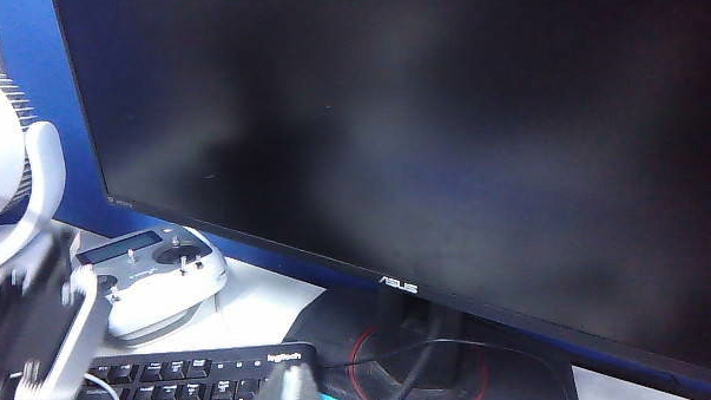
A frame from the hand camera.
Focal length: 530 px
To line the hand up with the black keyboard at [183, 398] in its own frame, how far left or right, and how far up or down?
left by 0.121 metres, down by 0.304 metres
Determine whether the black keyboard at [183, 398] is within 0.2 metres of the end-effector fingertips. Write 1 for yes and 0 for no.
0
